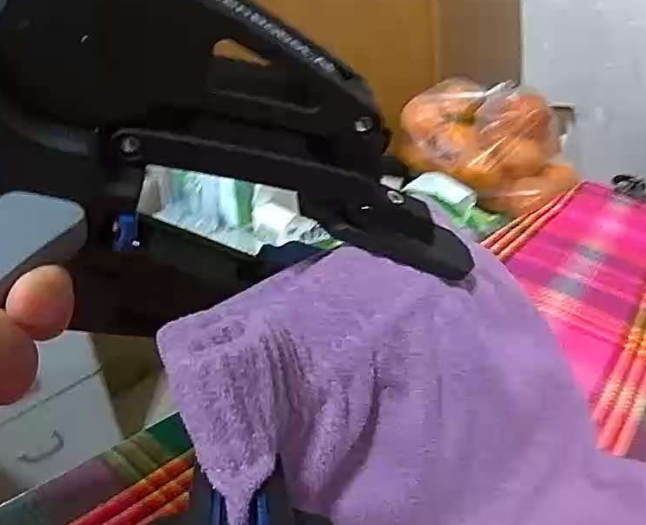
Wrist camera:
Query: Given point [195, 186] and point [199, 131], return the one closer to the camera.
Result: point [199, 131]
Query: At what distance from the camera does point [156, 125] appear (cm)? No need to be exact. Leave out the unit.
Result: 11
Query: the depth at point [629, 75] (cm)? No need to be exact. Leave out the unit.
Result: 121
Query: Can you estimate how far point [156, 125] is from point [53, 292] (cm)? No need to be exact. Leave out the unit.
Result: 4
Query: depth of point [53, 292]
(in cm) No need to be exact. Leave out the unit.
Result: 10
